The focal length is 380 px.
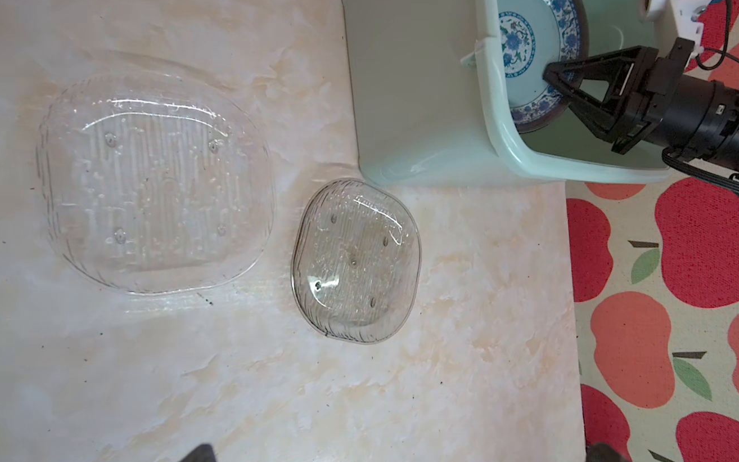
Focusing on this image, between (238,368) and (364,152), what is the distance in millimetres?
220

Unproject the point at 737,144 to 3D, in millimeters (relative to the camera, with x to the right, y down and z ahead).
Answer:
(298, -65, 280)

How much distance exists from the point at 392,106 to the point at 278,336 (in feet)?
0.705

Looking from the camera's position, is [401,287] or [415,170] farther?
[401,287]

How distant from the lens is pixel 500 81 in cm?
23.0

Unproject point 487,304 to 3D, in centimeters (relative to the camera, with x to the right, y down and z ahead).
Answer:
(16.3, 9.4, 49.7)

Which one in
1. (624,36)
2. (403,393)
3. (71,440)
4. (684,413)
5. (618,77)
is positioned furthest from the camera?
(684,413)

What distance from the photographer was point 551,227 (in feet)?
2.005

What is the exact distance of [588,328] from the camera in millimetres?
678

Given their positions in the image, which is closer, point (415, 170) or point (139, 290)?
point (139, 290)

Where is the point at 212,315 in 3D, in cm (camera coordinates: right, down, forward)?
(-12.2, 6.3, 30.8)

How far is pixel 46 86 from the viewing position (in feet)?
0.879

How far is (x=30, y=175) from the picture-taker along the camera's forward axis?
25.9cm

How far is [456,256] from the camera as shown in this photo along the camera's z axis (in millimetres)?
472

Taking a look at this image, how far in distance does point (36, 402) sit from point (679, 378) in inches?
30.78

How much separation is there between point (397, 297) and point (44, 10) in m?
0.345

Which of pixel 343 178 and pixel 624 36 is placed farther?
pixel 624 36

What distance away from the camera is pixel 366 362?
0.382 metres

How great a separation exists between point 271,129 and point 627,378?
695 millimetres

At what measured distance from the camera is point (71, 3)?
280 mm

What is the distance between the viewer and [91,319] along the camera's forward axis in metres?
0.267

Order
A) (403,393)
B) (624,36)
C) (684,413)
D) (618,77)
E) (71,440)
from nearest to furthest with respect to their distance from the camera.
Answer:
(71,440) → (618,77) → (403,393) → (624,36) → (684,413)

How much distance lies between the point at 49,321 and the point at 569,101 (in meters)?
0.439
